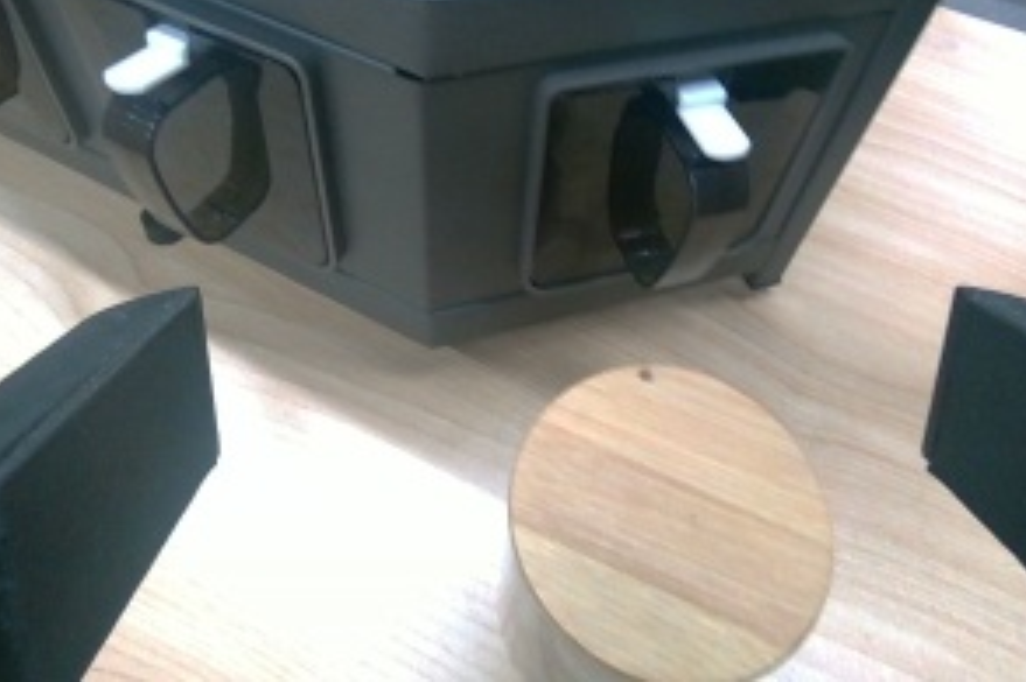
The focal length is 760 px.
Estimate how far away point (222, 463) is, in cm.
23.4
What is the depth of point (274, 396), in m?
0.248
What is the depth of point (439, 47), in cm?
15.2
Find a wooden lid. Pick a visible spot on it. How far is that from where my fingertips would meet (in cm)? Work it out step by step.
Where the fingertips would meet: pixel (563, 307), depth ≈ 11.2 cm
Wooden lid: pixel (670, 515), depth ≈ 14.9 cm
Forward = object depth − fingertip depth = 14.9 − 11.2 = 3.7 cm
Right of the fingertips ≈ 2.4 cm
Down from the fingertips ≈ 4.3 cm
Distance = √(forward² + right² + down²) = √(3.7² + 2.4² + 4.3²) = 6.2 cm
